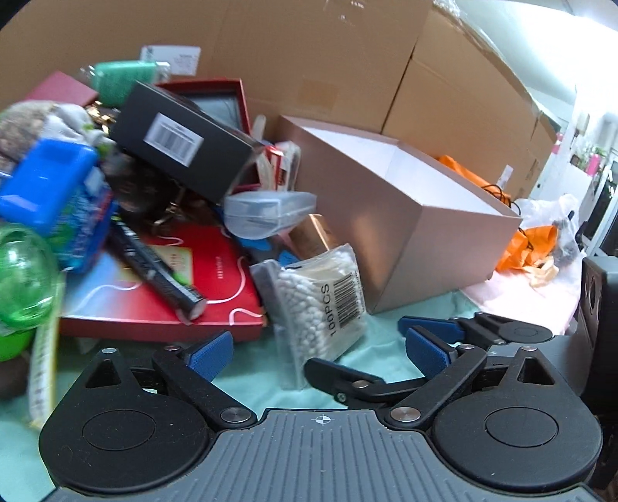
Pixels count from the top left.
### Relative to the camera, is the point at 260,384 nearer than the point at 467,167?
yes

### Please report the distance between the lens and the point at 189,193.
8.4 inches

### Is the separation between the point at 531,256 and the camera under 10 inches?
no

